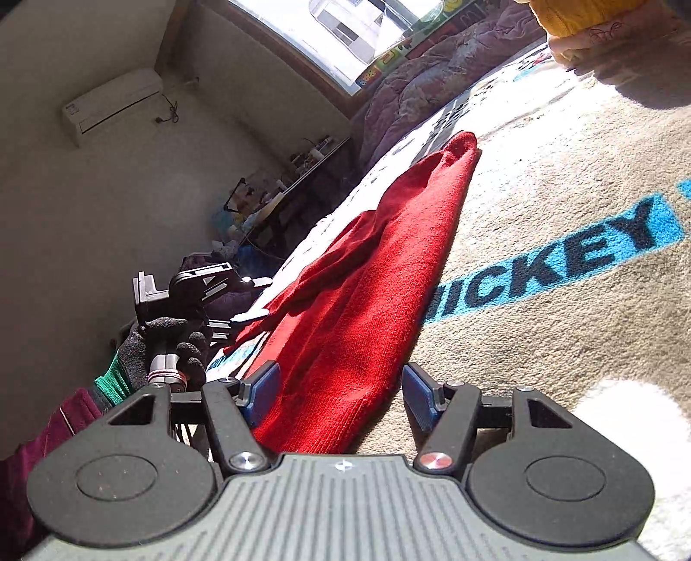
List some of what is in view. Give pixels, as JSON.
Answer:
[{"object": "cluttered desk", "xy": [281, 185]}, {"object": "yellow garment", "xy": [582, 17]}, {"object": "sweater", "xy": [380, 268]}]

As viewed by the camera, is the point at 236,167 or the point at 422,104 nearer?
the point at 422,104

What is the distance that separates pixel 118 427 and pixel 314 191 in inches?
79.81

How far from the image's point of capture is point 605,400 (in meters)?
0.07

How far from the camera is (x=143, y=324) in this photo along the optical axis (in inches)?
12.36

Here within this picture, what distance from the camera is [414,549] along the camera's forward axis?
0.119 feet

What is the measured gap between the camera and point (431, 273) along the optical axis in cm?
21.2

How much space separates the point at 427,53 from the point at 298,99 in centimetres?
96.2

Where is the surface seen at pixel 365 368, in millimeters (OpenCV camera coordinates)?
(13, 44, 181)

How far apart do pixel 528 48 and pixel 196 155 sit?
6.776ft

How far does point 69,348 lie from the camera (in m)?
1.21

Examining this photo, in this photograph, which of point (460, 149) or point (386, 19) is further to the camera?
point (386, 19)

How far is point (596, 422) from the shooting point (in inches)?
2.87

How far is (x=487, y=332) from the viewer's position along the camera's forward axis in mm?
144

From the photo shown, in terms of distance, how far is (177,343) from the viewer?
31.5 cm

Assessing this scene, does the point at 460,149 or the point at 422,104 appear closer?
the point at 460,149

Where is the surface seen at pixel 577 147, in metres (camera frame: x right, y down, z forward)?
(0.175, -0.107, 0.175)

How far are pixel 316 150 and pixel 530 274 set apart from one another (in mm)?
1885
